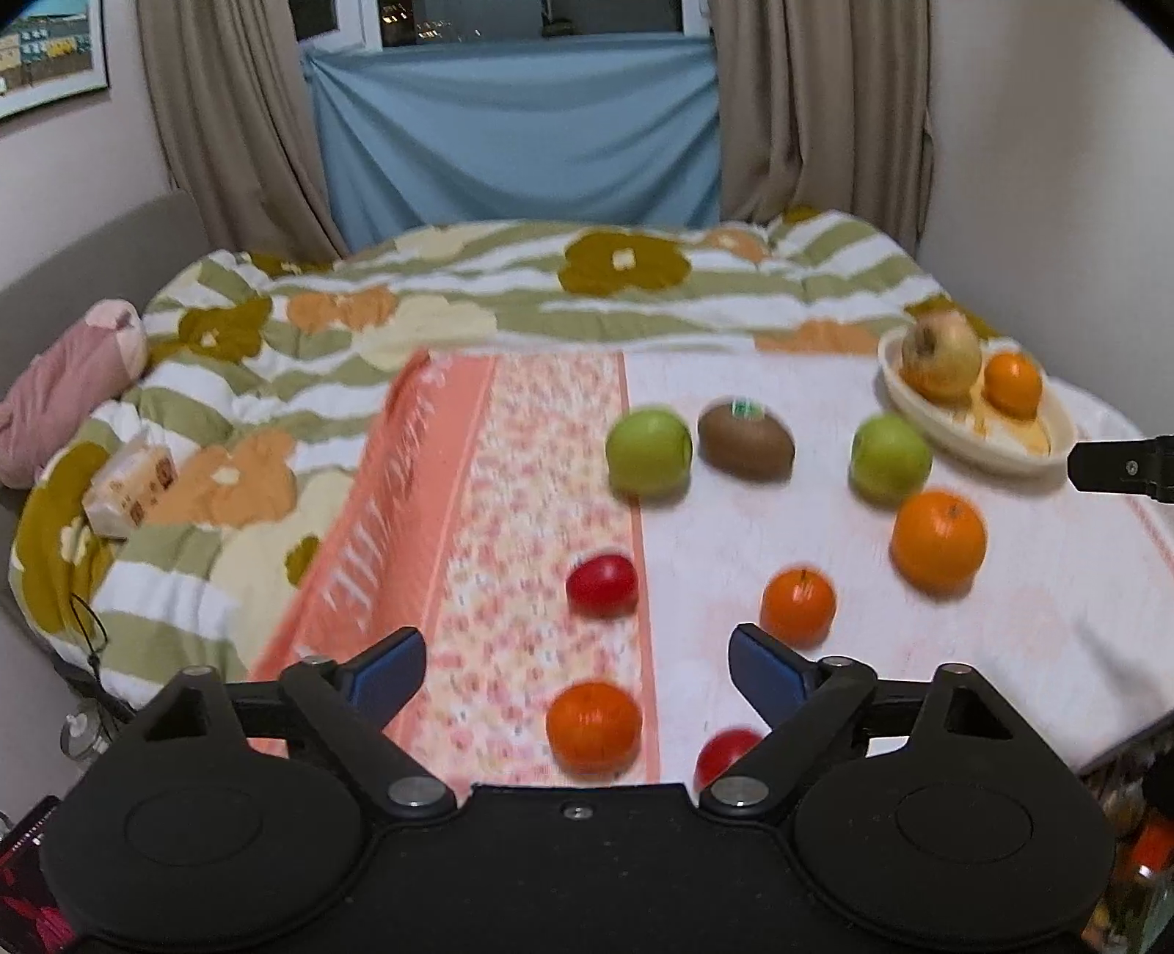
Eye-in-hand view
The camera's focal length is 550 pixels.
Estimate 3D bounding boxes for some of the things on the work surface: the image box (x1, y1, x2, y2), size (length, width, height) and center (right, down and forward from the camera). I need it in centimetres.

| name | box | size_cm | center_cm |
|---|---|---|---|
| red radish | [566, 553, 638, 617] | [3.4, 2.2, 2.3] | [0.8, 5.6, 26.7] |

